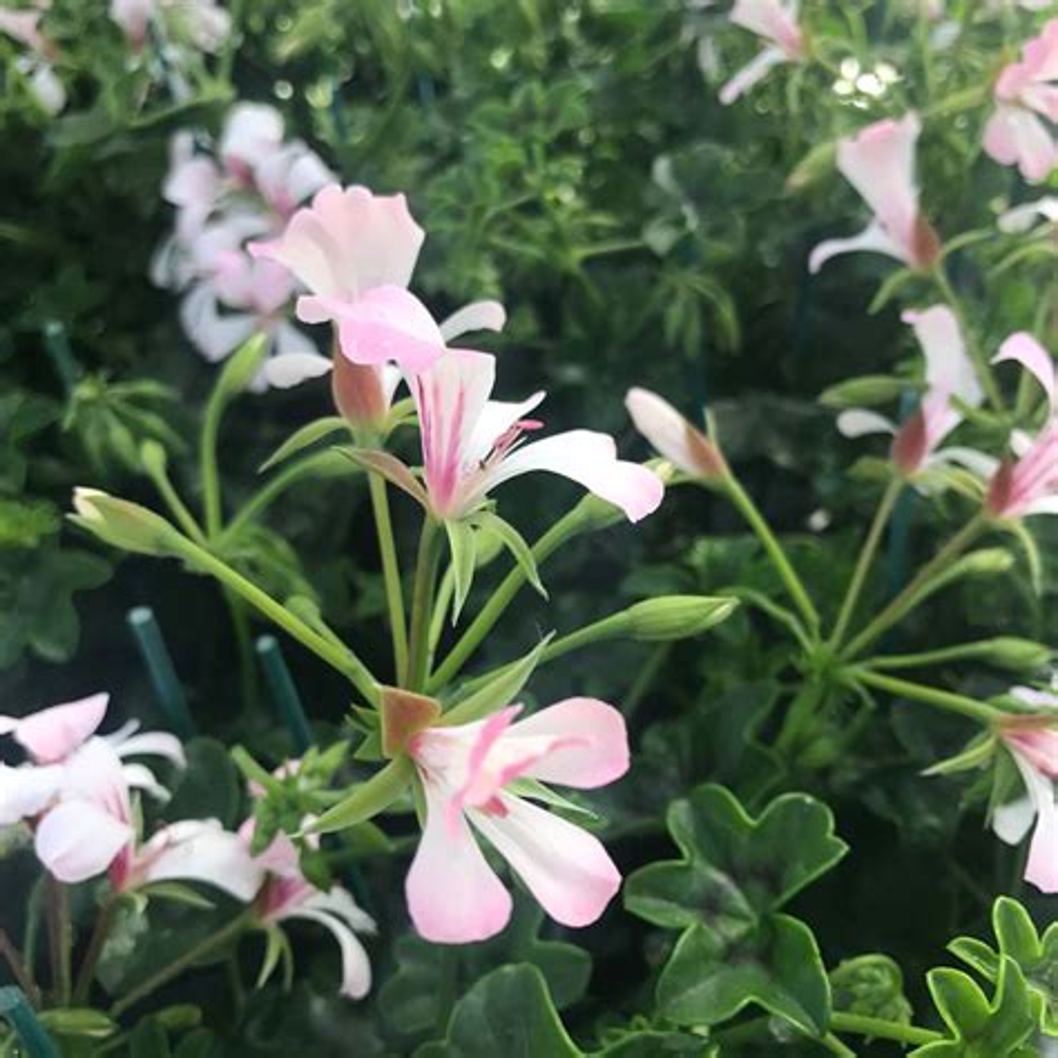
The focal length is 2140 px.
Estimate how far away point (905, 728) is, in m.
0.480
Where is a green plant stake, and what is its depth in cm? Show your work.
Pixel: (161, 670)
Endpoints: (137, 608), (188, 737)
Size in pixels = √((188 - 137)² + (737 - 608)²) = 139 px
True size ≈ 3.0 cm
Distance from the camera = focal length · true size / size in pixels = 2140 · 3.0 / 139 = 46.2 cm
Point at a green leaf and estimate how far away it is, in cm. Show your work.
Pixel: (735, 860)
Endpoints: (626, 900), (831, 824)
Size in pixels = √((831 - 626)² + (900 - 824)²) = 219 px
True size ≈ 4.3 cm
Distance from the camera = focal length · true size / size in pixels = 2140 · 4.3 / 219 = 42.0 cm
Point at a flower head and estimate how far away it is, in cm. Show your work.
Pixel: (501, 447)
Endpoints: (416, 405), (659, 498)
Size in pixels = √((659 - 416)² + (498 - 405)²) = 260 px
True size ≈ 4.4 cm
Distance from the camera = focal length · true size / size in pixels = 2140 · 4.4 / 260 = 36.2 cm
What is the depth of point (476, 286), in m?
0.537
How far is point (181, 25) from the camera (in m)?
0.590
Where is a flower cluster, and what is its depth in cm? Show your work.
Pixel: (226, 226)
Endpoints: (222, 358), (246, 103)
Size in pixels = √((246 - 222)² + (358 - 103)²) = 256 px
True size ≈ 6.7 cm
Distance from the camera = focal length · true size / size in pixels = 2140 · 6.7 / 256 = 56.0 cm
